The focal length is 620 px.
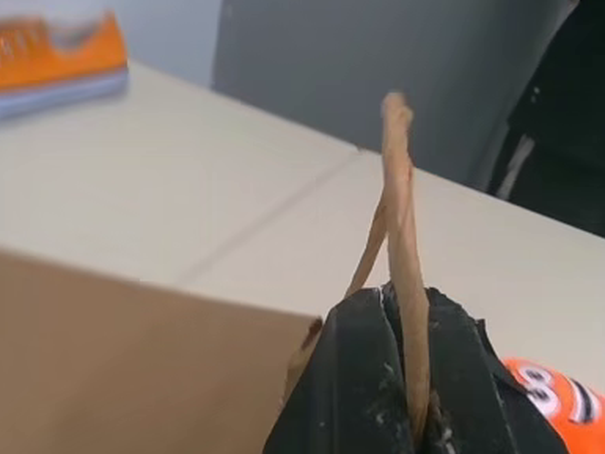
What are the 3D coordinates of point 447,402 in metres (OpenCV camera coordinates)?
(0.015, 0.018, 0.062)

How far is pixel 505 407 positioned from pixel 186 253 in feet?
1.242

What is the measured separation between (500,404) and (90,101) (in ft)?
2.002

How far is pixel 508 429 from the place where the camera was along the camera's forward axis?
59 millimetres

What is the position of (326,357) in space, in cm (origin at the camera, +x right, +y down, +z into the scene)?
(0.3, 1.5, 7.0)

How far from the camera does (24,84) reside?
54.3 centimetres

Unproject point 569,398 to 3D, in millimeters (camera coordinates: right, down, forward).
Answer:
(139, 89, 310)

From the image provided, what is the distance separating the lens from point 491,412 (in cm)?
6.1

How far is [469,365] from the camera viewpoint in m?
0.067

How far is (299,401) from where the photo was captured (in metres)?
0.067

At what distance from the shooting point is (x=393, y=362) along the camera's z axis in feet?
0.222

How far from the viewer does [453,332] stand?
0.071m

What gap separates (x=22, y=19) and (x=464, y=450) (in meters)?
0.596

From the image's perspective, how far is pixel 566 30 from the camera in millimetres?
946

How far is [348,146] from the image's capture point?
0.661 metres
